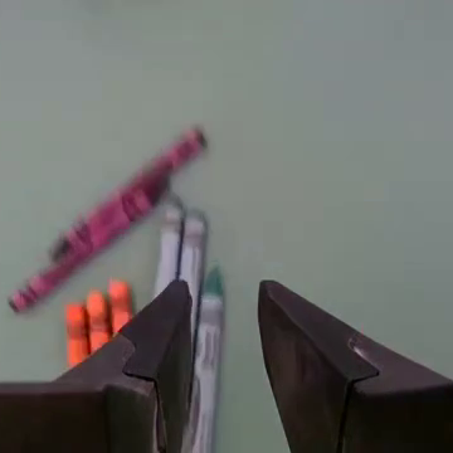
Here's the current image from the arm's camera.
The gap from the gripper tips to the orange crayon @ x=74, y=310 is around 10.1 cm.
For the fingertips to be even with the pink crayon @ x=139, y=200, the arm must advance 9.0 cm.
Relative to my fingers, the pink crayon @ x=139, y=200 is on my left.
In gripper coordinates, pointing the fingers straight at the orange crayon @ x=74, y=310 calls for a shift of 6.2 cm to the left and 4.3 cm down.
